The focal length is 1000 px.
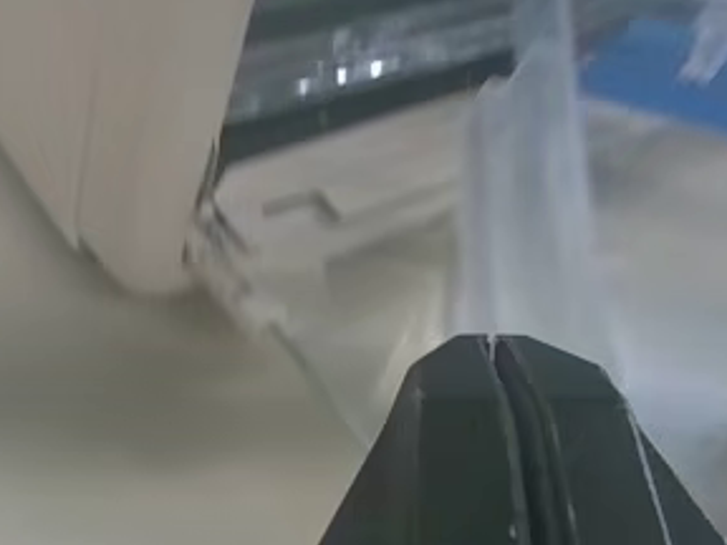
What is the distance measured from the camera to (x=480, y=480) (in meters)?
0.068

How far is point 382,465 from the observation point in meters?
0.073

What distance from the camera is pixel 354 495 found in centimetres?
7.3

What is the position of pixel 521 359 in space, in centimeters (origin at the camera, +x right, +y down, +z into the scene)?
(1.3, 0.7, 8.1)

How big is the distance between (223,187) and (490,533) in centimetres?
13.8

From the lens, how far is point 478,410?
75 mm

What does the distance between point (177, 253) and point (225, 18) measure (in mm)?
58

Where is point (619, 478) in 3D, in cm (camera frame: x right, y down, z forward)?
(1.8, 1.4, 6.8)

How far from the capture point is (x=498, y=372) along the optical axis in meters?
0.083

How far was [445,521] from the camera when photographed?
6.5cm

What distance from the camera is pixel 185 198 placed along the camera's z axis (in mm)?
178

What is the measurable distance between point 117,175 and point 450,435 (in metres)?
0.119

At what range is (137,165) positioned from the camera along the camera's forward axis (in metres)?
0.170

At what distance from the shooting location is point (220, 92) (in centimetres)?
15.9

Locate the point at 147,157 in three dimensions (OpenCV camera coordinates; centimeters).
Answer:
(-3.5, -1.9, 16.8)
